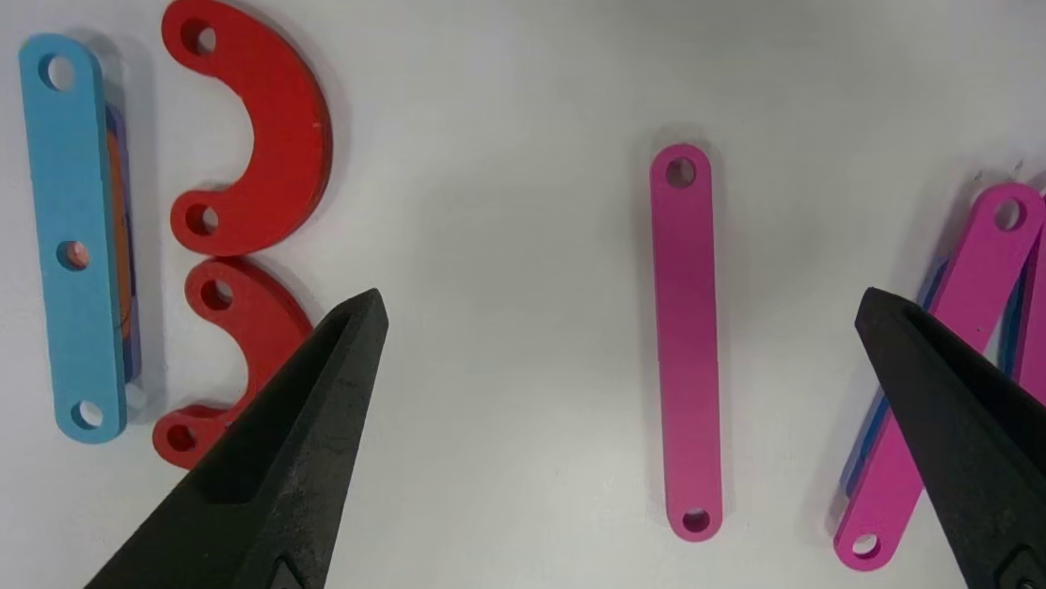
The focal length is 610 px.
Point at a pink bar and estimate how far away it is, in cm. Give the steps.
Pixel: (680, 172)
Endpoints: (679, 145), (693, 540)
Apparent size = sqrt((693 - 679)^2 + (540 - 145)^2) = 395 px
Real size ≈ 12.8 cm
Depth = focal length * real size / apparent size = 610 * 12.8 / 395 = 19.8 cm
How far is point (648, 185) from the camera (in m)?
0.184
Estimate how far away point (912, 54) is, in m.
0.176
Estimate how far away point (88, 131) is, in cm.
16.8
